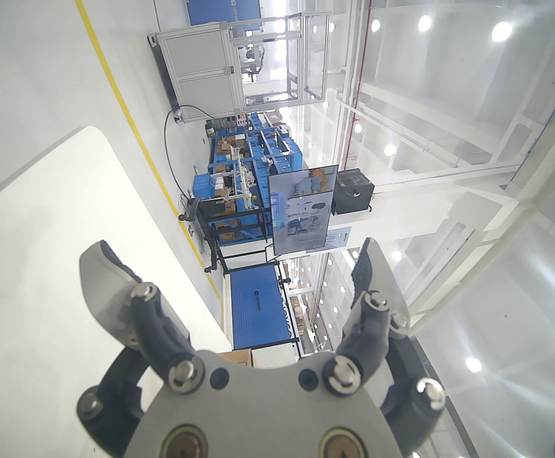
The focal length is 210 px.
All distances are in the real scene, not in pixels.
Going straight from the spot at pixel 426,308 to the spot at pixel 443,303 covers 0.37 meters.
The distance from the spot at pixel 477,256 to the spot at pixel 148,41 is 6.19 meters.
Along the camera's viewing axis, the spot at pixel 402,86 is 3.94 meters out.
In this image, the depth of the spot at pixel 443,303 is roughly 4.46 meters.
